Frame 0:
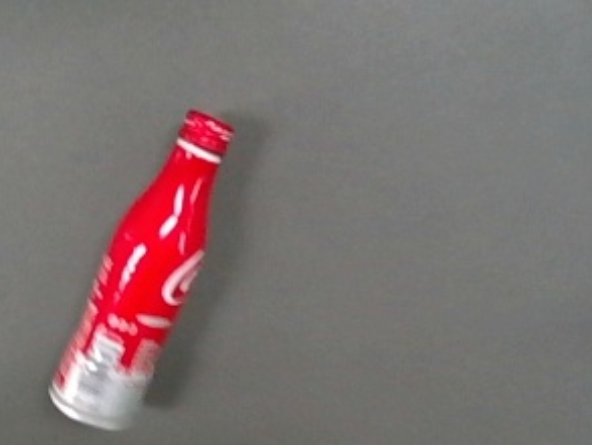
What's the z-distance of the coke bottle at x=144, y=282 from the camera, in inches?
Around 16.6in

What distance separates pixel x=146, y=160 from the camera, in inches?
Around 18.2in

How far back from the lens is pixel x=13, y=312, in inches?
Around 18.5in

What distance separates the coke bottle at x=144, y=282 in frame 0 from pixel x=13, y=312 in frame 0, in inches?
Around 4.1in

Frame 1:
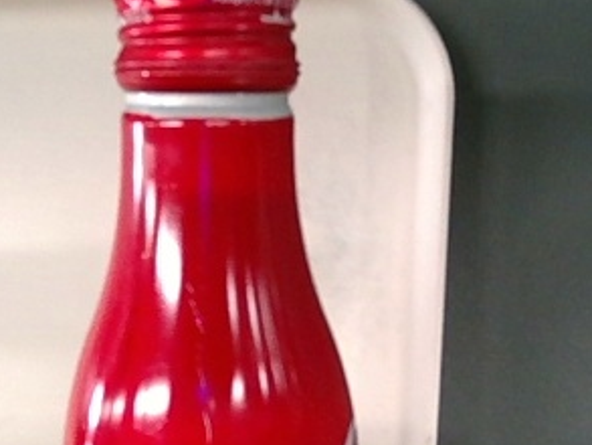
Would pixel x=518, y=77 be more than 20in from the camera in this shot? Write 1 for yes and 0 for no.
0

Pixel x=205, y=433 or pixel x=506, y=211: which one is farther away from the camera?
Pixel x=506, y=211

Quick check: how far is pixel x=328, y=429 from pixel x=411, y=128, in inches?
Around 5.1in

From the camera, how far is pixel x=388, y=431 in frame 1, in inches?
Around 9.2in

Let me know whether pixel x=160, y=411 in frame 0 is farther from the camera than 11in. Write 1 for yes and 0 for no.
1

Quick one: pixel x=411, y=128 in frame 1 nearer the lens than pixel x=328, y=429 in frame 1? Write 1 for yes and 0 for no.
0

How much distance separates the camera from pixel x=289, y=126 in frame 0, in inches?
Around 18.3in

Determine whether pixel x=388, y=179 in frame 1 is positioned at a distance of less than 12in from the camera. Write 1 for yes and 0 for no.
1

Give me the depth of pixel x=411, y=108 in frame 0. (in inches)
Around 18.4in

